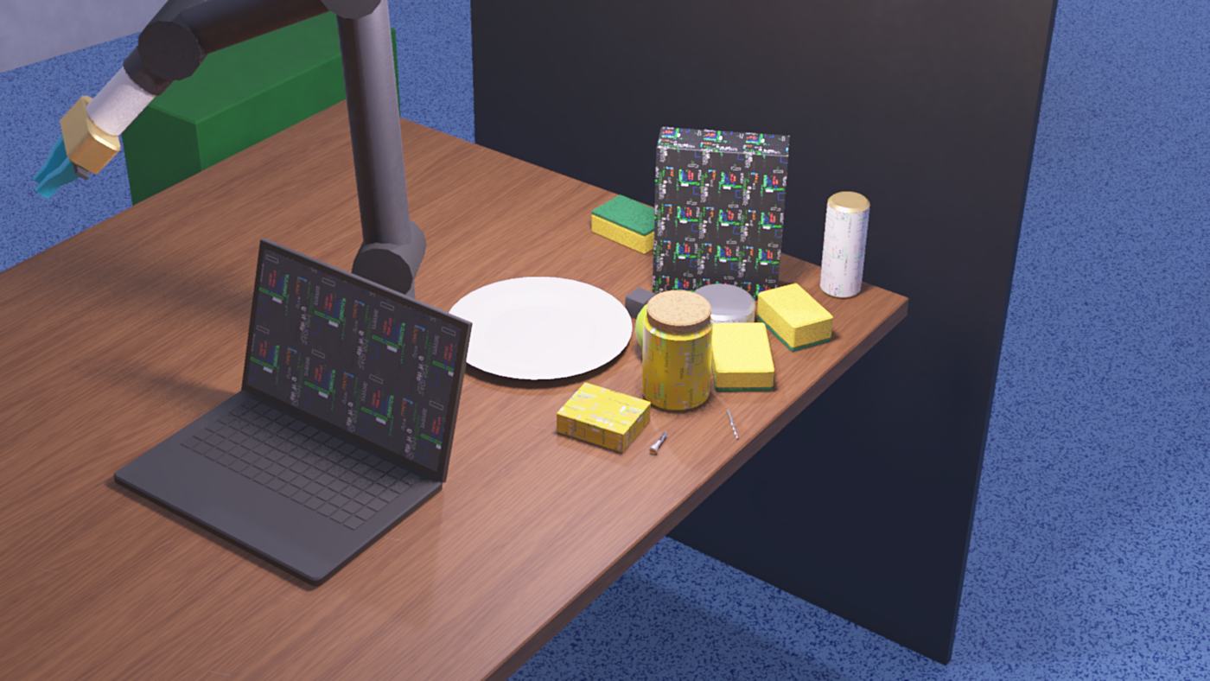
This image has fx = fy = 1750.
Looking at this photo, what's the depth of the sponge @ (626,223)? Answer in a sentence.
The estimated depth of the sponge @ (626,223) from the camera is 2.39 m.
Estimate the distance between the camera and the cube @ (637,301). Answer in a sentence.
The range from the camera to the cube @ (637,301) is 2.23 m.
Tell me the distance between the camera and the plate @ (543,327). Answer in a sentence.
Relative to the camera, the plate @ (543,327) sits at a depth of 2.22 m.
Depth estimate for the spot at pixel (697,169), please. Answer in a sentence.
From where the picture was taken, the spot at pixel (697,169) is about 2.20 m away.
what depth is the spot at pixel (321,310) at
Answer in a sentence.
By my estimate, the spot at pixel (321,310) is 2.00 m from the camera.
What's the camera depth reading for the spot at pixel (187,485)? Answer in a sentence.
The range from the camera to the spot at pixel (187,485) is 1.93 m.
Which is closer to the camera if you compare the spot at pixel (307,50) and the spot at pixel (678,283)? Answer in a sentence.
Of the spot at pixel (307,50) and the spot at pixel (678,283), the lower depth value goes to the spot at pixel (678,283).
